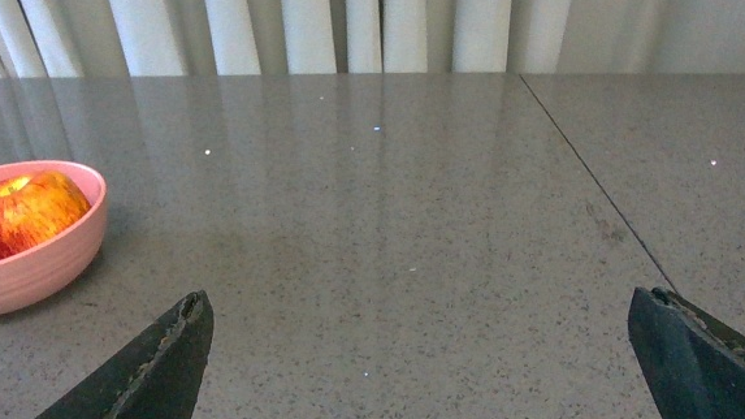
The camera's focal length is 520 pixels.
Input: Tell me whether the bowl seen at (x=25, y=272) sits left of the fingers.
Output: yes
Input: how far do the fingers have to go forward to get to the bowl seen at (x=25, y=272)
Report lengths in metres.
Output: 0.149 metres
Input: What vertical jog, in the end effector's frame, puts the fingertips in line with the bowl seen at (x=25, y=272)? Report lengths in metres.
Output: down by 0.117 metres
